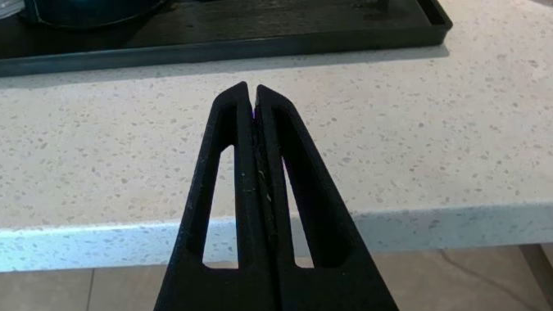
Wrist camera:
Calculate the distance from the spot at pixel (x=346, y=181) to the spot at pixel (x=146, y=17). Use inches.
8.3
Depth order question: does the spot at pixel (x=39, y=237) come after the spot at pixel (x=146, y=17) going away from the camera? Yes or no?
no
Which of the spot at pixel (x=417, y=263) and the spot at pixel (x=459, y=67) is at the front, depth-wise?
spot at pixel (x=459, y=67)
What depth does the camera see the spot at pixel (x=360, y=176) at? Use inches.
12.4
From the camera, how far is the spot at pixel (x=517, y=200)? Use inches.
12.0
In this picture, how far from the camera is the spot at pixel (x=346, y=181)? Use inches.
12.3
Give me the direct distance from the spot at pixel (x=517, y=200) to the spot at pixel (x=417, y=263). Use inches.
37.7
